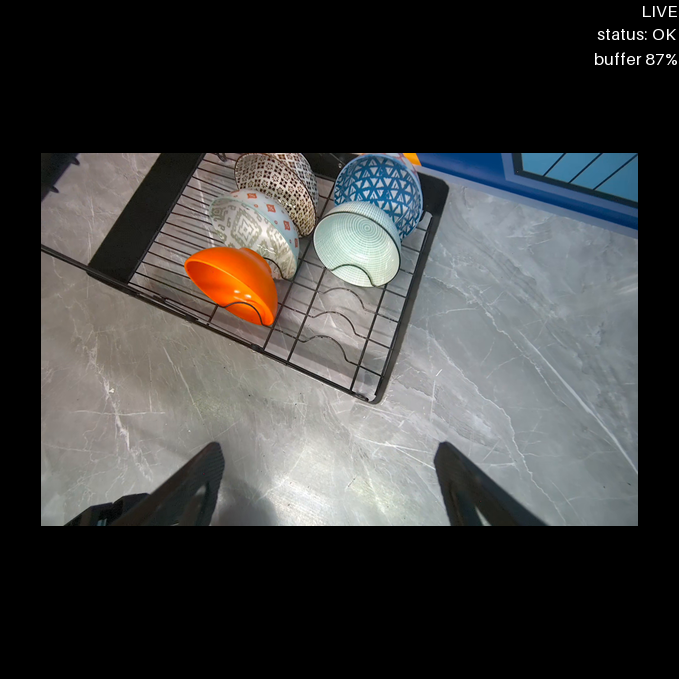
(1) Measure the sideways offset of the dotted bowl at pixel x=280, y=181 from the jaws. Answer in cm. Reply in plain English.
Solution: Centering the tool tip on the dotted bowl at pixel x=280, y=181 calls for a sideways translation of 5.7 cm left.
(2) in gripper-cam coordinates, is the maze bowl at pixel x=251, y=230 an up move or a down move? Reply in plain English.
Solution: For pointing at the maze bowl at pixel x=251, y=230, the required shift in the wrist image is up.
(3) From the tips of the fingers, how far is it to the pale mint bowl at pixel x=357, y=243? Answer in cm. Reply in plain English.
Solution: Measured at the fingertips, my distance to the pale mint bowl at pixel x=357, y=243 is 24.8 cm.
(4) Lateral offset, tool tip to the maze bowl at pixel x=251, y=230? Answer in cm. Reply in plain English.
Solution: Measured sideways from the fingers, the position of the maze bowl at pixel x=251, y=230 is 11.4 cm left.
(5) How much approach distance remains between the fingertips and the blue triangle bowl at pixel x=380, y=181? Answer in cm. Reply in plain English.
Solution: Along the gripper's pointing direction, the blue triangle bowl at pixel x=380, y=181 lies ahead of the fingertips by 23.7 cm.
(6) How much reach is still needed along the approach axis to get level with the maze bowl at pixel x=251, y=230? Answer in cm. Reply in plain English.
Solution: The gripper's remaining advance to be level with the maze bowl at pixel x=251, y=230 is 27.6 cm.
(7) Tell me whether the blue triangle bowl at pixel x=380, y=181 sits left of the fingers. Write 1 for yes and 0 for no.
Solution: 0
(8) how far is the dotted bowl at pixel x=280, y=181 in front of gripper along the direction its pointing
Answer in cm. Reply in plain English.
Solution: Projected onto the approach axis, the distance from the fingertips to the dotted bowl at pixel x=280, y=181 comes to 23.1 cm.
